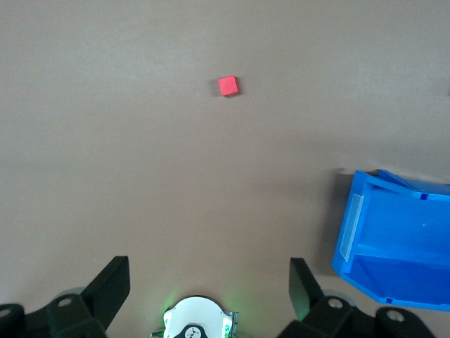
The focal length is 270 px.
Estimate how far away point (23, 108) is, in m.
0.572
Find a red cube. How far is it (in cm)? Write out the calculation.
Location: (227, 84)
Opposite edges: (226, 77), (230, 95)
Size in pixels = √((230 - 226)² + (95 - 77)²) = 18 px
Physical size ≈ 3.5 cm
Depth = focal length × physical size / size in pixels = 270 × 3.5 / 18 = 52.5 cm
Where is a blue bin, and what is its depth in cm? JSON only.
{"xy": [392, 251], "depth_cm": 60.2}
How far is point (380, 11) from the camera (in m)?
0.491
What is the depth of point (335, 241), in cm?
60.4
